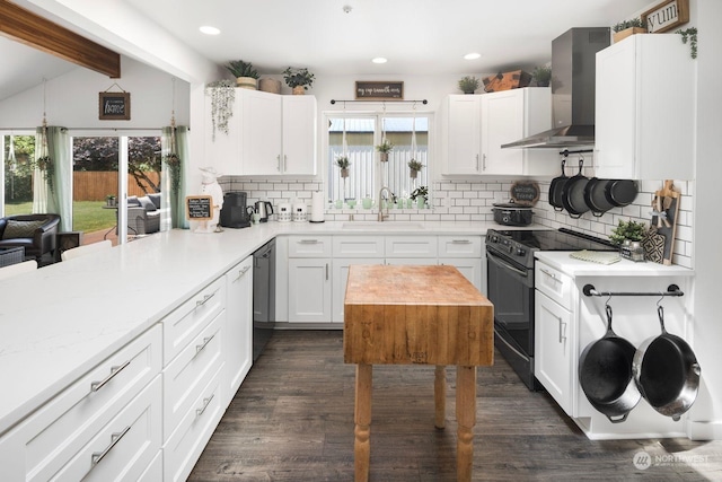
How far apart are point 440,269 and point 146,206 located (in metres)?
4.45

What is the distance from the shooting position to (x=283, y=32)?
140 inches

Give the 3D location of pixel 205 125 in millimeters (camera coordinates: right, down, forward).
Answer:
(-1442, -1069, 4305)

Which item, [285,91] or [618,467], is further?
[285,91]

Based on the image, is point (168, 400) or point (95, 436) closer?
point (95, 436)

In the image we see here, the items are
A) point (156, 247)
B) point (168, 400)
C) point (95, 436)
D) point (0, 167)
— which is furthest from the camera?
point (0, 167)

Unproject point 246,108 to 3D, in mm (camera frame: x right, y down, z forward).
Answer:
(-1073, -1237, 4340)

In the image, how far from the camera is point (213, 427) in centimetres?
246

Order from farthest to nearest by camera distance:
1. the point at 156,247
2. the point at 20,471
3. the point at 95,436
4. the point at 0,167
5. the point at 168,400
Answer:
the point at 0,167
the point at 156,247
the point at 168,400
the point at 95,436
the point at 20,471

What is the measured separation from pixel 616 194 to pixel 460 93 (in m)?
2.20

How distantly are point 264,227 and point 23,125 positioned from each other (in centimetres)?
403

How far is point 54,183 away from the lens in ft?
20.1

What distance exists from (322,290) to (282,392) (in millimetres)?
1354

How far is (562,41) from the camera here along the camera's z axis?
346cm

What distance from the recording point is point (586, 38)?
334 cm

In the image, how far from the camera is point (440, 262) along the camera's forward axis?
4.24 meters

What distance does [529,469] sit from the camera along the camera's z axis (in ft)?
7.31

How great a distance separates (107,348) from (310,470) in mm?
1301

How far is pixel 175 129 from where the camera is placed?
5391 mm

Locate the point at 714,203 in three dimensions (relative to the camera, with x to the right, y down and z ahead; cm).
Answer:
(188, -20, 246)

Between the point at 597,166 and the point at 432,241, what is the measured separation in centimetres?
165

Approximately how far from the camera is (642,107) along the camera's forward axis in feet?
8.13

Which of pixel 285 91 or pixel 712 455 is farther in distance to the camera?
pixel 285 91
